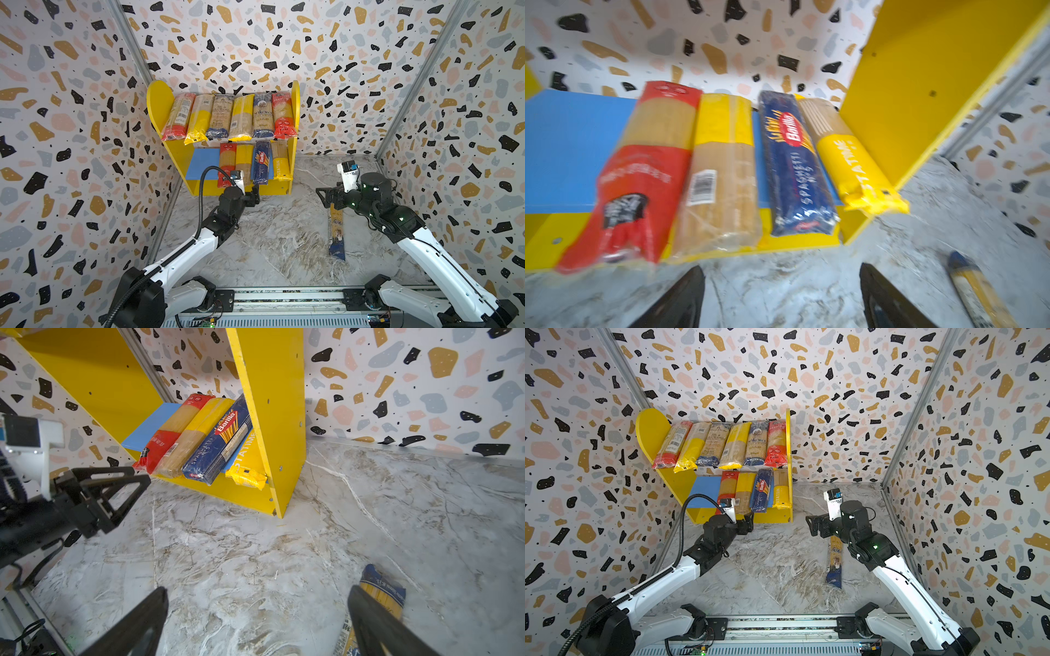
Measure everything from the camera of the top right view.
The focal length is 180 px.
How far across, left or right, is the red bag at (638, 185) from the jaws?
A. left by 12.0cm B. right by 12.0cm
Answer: A. left by 12.0cm
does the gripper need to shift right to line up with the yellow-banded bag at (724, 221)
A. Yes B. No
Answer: B. No
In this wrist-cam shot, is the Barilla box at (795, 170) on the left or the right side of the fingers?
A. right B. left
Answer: A. right
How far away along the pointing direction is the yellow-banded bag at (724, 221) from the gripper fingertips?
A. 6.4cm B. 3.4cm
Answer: A. 6.4cm
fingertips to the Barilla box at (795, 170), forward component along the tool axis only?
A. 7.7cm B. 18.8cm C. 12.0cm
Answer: C. 12.0cm
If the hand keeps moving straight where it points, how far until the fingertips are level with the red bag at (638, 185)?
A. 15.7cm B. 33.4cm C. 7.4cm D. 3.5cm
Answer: C. 7.4cm
